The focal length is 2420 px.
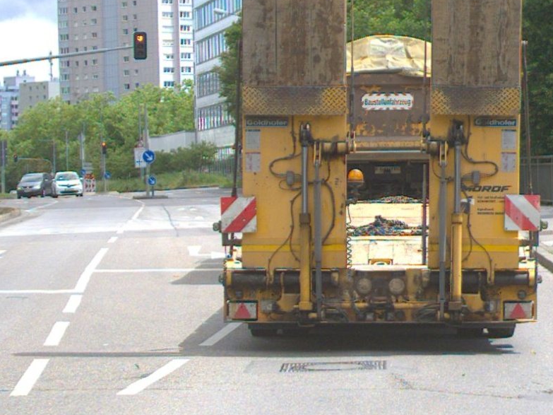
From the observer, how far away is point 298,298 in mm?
19123

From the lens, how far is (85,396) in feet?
51.8

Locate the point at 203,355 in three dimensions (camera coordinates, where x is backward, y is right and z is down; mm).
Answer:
(-19288, -583, 1166)

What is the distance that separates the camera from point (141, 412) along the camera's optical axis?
14.7 meters

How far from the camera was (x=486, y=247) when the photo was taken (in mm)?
18849

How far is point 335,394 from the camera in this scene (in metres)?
16.0

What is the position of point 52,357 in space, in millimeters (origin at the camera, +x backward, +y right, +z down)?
(-19134, -1759, 1171)

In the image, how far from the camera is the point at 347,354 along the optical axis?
1936cm

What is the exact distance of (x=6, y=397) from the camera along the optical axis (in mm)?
15725

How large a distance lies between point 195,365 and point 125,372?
0.82 meters

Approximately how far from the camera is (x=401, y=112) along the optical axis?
30.0 m

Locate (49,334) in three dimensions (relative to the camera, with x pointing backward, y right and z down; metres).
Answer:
(-21.81, -2.03, 1.12)

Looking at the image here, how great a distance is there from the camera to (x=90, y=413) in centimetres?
1469
